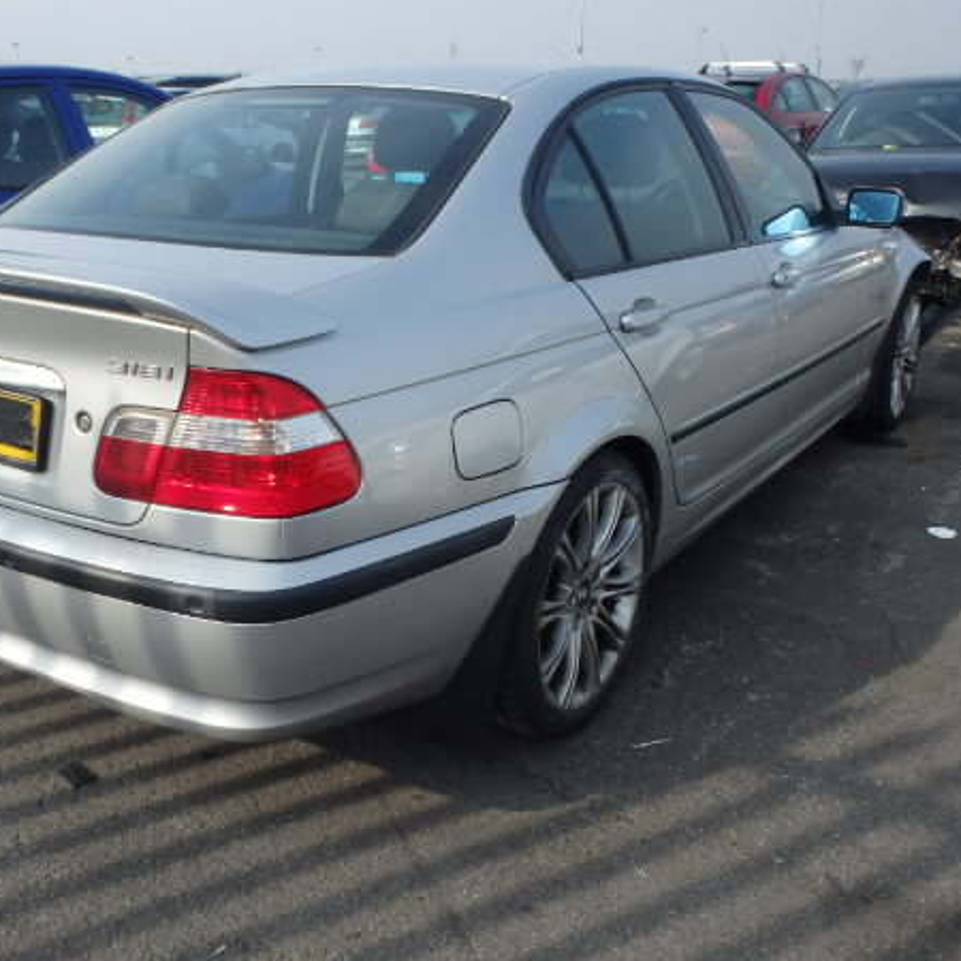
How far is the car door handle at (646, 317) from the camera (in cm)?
227.1
